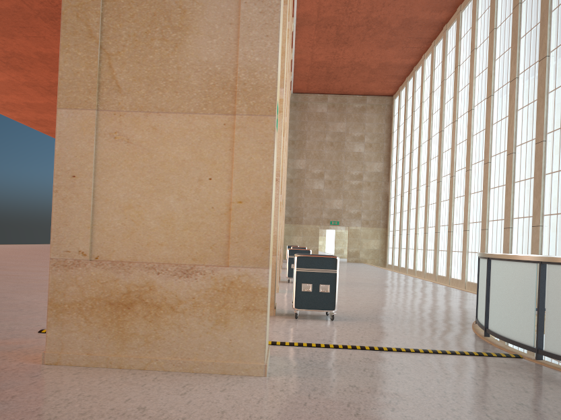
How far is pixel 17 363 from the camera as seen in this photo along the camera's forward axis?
313 inches

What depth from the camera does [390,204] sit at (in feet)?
200

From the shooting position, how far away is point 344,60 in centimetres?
5117

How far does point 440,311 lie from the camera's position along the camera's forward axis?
17.5 metres

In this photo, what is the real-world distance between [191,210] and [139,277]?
1159 mm

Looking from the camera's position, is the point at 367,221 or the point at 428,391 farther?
the point at 367,221

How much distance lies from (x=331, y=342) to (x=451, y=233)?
28704 millimetres

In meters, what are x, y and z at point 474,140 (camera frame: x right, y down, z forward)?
(11.08, -3.97, 34.78)

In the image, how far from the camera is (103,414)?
585 cm

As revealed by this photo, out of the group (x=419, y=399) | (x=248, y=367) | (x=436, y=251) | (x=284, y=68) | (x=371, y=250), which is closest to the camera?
(x=419, y=399)

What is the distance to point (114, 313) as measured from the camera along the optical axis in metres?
8.00

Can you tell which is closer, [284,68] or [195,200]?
[195,200]

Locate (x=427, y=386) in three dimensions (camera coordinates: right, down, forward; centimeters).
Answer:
(193, 233, 784)

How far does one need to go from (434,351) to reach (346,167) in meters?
52.4

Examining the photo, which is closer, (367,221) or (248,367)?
(248,367)

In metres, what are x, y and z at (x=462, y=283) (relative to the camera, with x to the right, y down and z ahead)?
(10.58, 4.31, 35.03)

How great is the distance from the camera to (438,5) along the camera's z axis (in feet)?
128

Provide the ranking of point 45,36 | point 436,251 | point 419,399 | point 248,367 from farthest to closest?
point 45,36 > point 436,251 > point 248,367 > point 419,399

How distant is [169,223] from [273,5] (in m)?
3.28

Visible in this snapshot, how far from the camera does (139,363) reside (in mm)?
7936

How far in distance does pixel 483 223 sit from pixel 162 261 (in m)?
26.9

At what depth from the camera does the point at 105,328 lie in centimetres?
800

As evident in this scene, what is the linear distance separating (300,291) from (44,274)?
1465 cm
